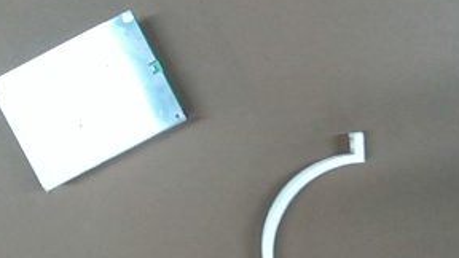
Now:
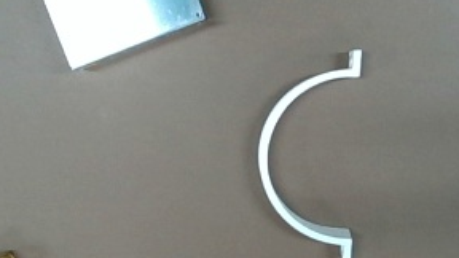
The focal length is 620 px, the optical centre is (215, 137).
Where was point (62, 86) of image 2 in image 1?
[39, 206]
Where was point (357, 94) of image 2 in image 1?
[364, 179]
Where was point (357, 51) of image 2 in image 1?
[358, 134]
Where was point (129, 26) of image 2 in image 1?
[104, 137]
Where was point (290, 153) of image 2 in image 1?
[298, 251]
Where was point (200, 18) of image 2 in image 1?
[180, 119]
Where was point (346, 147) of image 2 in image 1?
[358, 237]
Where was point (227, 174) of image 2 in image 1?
out of view
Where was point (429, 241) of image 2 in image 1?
out of view
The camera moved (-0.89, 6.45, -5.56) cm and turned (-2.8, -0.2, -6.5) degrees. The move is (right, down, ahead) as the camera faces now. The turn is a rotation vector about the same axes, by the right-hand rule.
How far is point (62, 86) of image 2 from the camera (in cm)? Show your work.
In image 1: (39, 206)
Lens distortion: small
Without the rotation = (39, 206) rotated by (2.8, 0.2, 6.5) degrees = (37, 155)
Disparity in y = 155 − 86 = 69 px
Pixels from centre = 155 − 137 = 18 px
Depth = (focal length × move down − pixels from centre × move ahead) ÷ disparity = (620 × 6.45 − 18 × (-5.56)) ÷ 69 = (3999 − (-100.08)) ÷ 69 = 4099.08 ÷ 69 = 59.4 cm
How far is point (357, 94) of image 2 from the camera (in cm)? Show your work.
In image 1: (364, 179)
Lens distortion: small
Without the rotation = (364, 179) rotated by (2.8, 0.2, 6.5) degrees = (362, 165)
Disparity in y = 165 − 94 = 71 px
Pixels from centre = 165 − 137 = 28 px
Depth = (focal length × move down − pixels from centre × move ahead) ÷ disparity = (620 × 6.45 − 28 × (-5.56)) ÷ 71 = (3999 − (-155.68)) ÷ 71 = 4154.68 ÷ 71 = 58.5 cm
